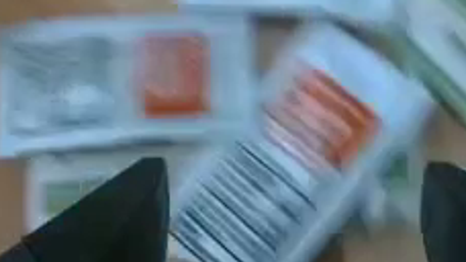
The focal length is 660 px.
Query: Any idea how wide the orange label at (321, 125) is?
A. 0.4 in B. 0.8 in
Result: B.
